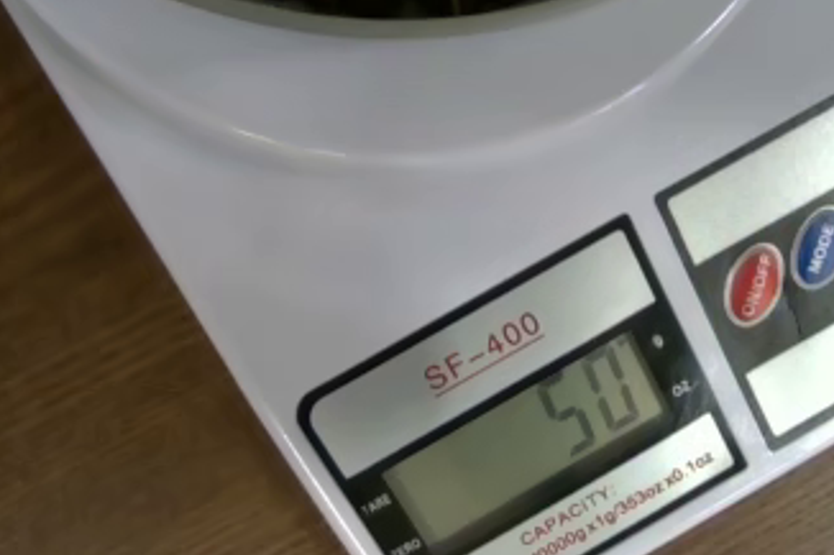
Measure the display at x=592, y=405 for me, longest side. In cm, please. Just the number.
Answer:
5
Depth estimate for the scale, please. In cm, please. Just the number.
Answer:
15
